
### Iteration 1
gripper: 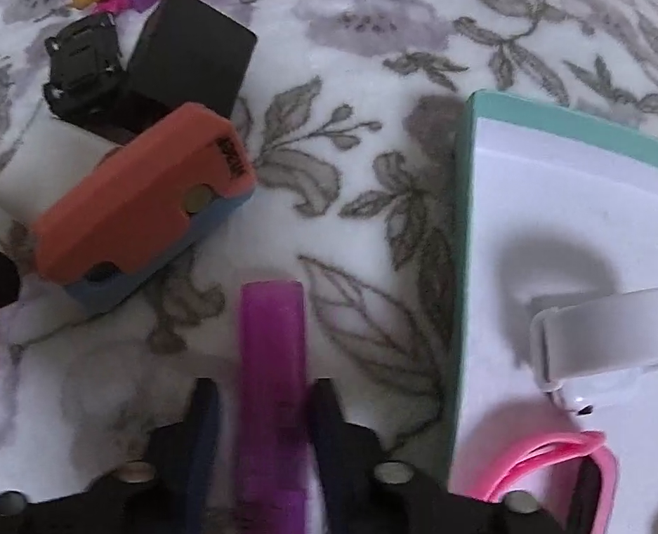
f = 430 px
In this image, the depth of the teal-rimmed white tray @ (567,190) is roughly 15.3 cm.
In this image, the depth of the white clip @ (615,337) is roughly 9.5 cm.

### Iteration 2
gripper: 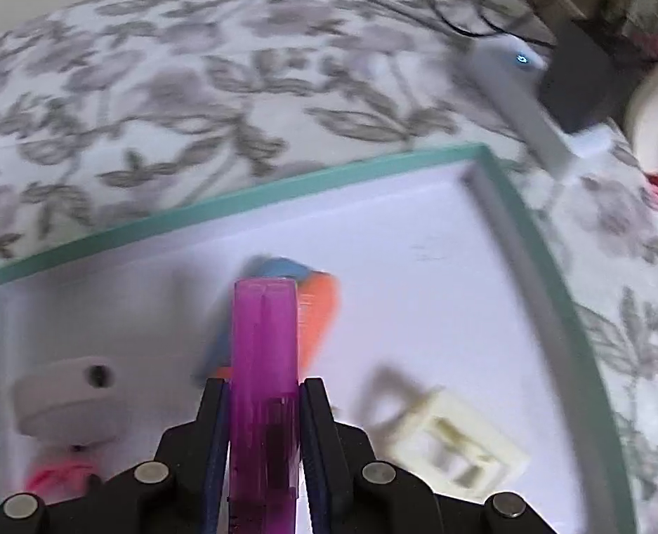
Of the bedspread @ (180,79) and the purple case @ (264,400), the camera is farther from the bedspread.

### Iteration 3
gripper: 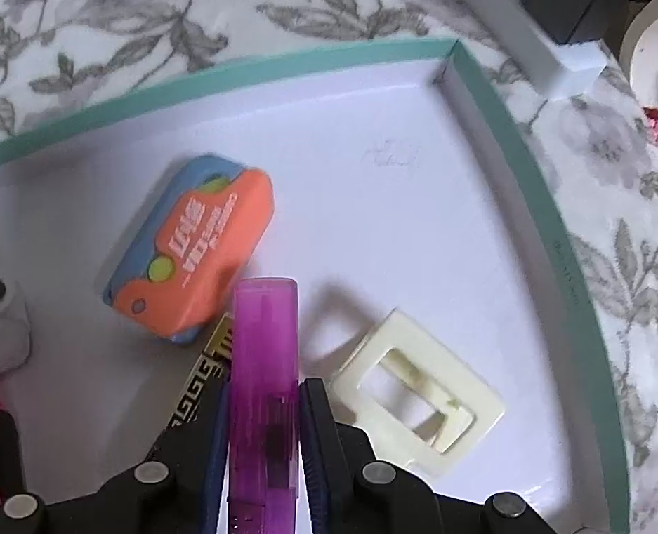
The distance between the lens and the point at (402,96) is 19.8 cm.

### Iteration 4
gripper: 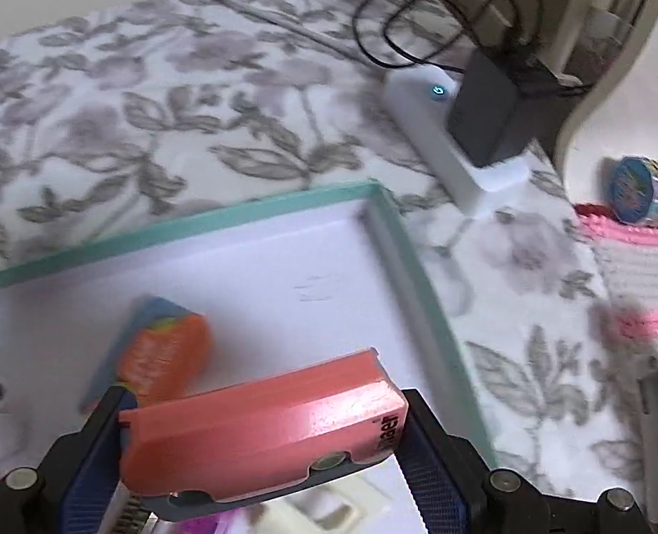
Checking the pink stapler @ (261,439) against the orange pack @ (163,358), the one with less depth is the pink stapler.
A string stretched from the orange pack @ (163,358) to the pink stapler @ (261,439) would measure 10.8 cm.
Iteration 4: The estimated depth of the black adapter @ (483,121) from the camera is 22.5 cm.
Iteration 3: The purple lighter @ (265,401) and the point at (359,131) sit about 12.7 cm from each other.
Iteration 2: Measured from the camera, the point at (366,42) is 30.3 cm away.
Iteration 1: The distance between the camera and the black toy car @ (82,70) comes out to 13.8 cm.
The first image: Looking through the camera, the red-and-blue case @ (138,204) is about 11.2 cm away.
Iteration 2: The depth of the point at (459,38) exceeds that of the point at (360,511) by 23.6 cm.
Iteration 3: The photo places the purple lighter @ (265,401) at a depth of 11.8 cm.
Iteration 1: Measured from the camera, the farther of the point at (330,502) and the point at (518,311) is the point at (518,311).
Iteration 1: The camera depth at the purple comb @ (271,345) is 12.2 cm.
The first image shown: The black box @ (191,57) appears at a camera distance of 13.2 cm.
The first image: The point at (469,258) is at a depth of 11.1 cm.
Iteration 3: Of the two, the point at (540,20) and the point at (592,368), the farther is the point at (540,20).
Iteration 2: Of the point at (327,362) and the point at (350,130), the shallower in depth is the point at (327,362).
